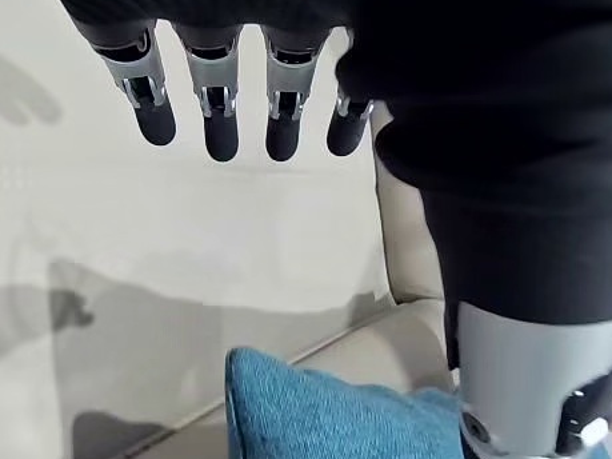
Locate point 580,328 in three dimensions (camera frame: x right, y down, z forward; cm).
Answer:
(4.4, 1.6, 6.6)

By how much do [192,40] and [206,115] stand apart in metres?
0.060

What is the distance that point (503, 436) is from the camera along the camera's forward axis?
81mm

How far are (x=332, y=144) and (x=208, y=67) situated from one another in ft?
0.186

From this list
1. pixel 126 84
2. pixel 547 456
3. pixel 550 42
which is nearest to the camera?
pixel 550 42

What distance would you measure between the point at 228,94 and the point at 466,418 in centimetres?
12.9

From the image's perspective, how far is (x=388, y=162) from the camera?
0.240 feet

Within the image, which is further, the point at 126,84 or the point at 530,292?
the point at 126,84

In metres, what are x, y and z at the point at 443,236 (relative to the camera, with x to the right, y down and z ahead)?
(0.024, 0.001, 0.072)

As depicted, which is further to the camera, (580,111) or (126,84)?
(126,84)

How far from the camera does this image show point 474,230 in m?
0.065

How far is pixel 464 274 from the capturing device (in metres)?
0.070

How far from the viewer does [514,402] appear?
0.076 metres

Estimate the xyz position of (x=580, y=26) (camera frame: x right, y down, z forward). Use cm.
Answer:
(3.2, -2.4, 4.7)

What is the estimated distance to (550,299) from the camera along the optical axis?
2.55 inches

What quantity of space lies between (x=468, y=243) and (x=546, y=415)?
1.43 inches

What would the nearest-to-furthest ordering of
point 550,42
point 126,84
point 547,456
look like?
point 550,42, point 547,456, point 126,84

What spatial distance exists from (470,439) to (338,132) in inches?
4.28

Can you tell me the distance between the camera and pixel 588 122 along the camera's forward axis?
2.05 inches

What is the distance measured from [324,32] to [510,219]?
0.069 m

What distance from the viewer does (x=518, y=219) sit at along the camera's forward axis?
2.39 inches

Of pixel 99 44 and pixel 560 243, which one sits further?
pixel 99 44

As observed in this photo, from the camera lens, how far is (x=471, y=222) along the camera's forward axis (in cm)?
6.5
